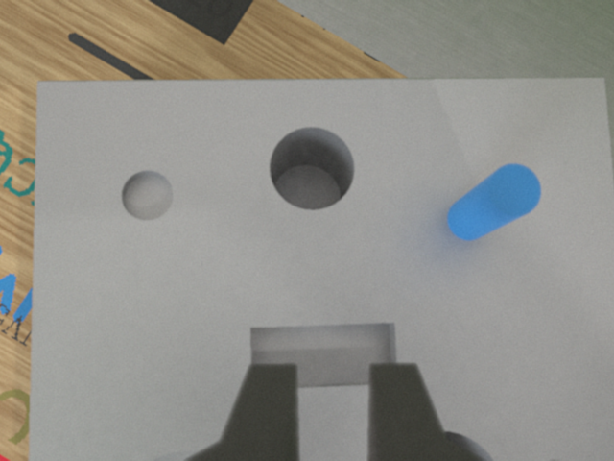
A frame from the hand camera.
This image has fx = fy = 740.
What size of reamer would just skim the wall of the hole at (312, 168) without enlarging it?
about 22 mm
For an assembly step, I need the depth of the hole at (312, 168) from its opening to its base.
about 42 mm
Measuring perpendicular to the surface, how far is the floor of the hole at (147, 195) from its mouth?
about 5 mm
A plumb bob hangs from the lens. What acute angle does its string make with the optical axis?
about 9 degrees
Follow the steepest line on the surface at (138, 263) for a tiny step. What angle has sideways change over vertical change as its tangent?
about 90 degrees
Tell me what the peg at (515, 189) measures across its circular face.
about 11 mm
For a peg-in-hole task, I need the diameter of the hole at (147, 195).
about 13 mm
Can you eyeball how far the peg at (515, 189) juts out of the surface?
about 38 mm
